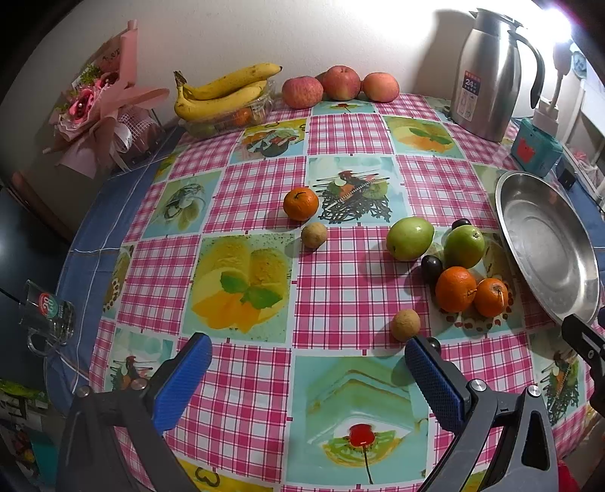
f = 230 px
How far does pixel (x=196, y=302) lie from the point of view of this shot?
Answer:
roughly 8.8 inches
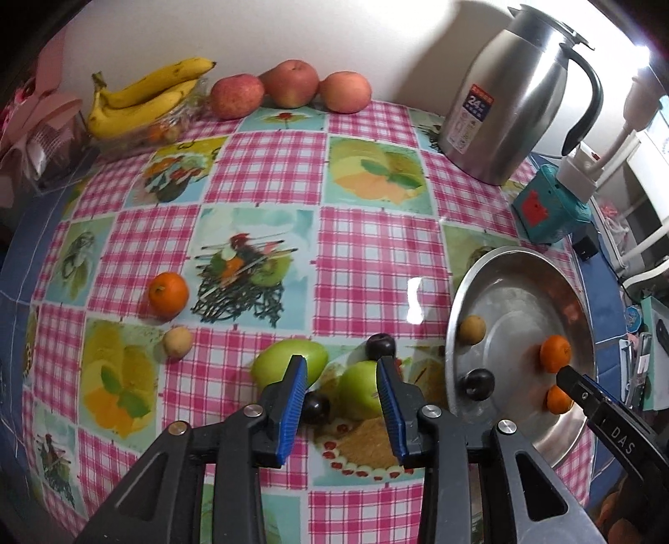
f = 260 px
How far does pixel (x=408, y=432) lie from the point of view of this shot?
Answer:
roughly 2.8 inches
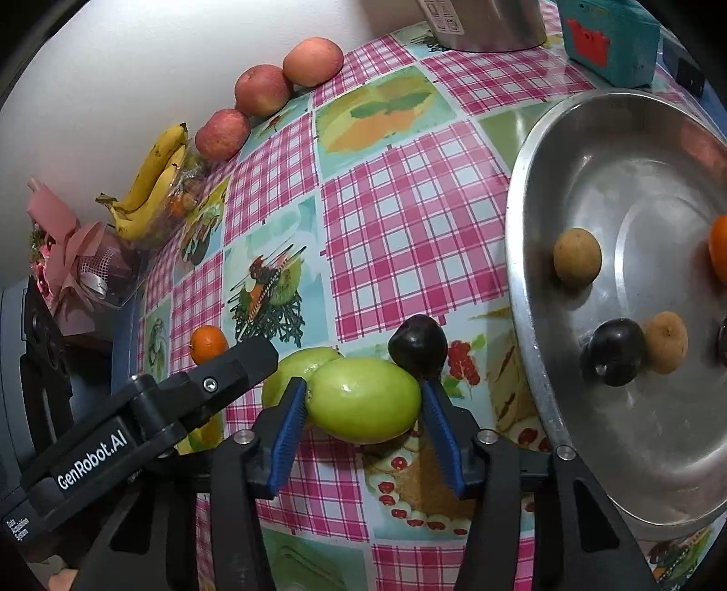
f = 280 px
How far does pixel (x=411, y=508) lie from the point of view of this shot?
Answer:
roughly 4.6 inches
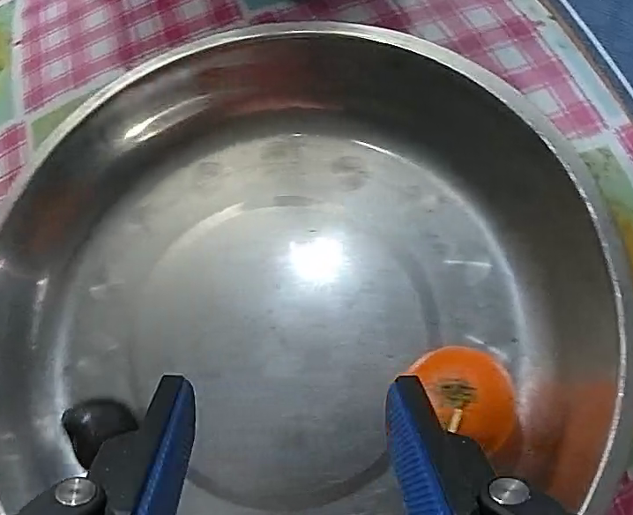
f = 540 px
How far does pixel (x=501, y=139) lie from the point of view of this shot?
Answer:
roughly 7.0 inches
